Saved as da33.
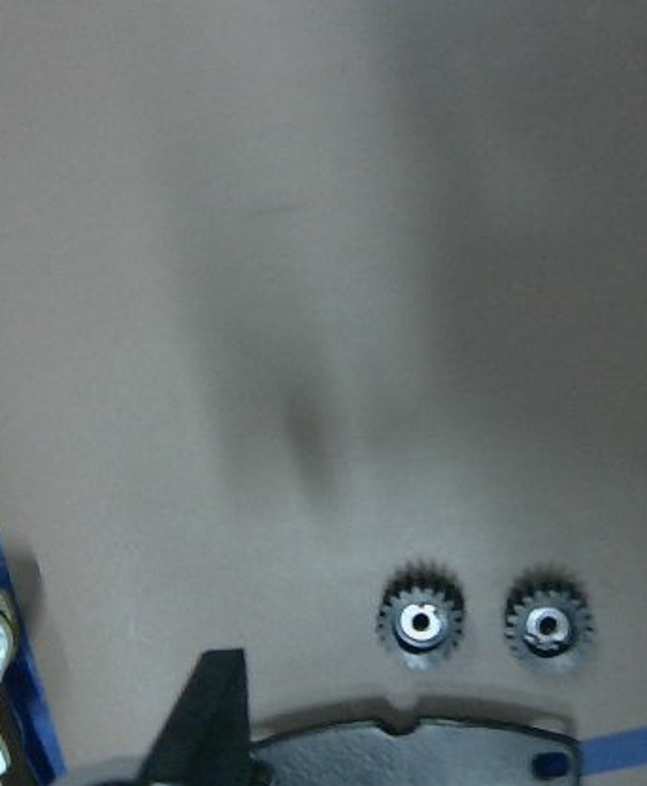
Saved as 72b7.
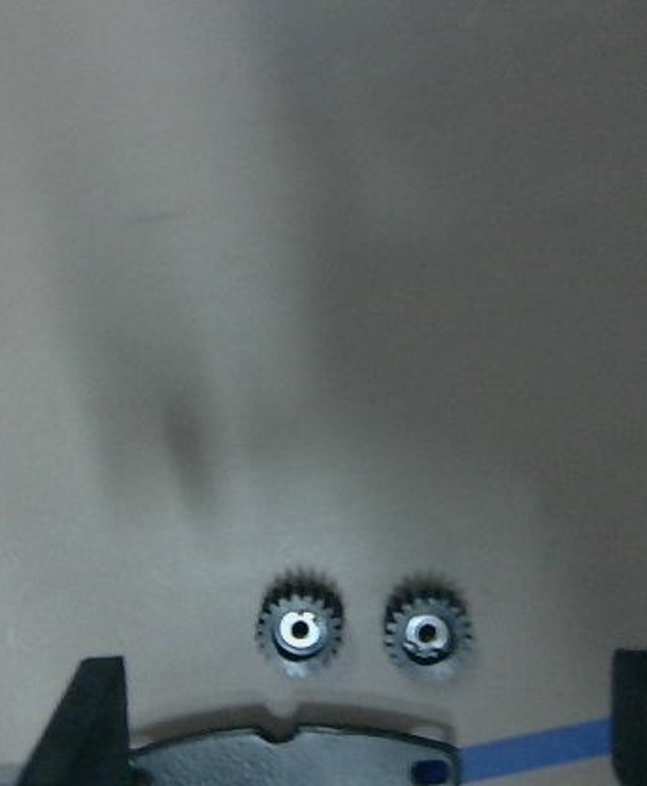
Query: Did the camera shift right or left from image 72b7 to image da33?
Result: Left.
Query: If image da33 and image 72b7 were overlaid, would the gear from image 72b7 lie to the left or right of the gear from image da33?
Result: Left.
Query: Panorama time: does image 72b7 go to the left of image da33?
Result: No.
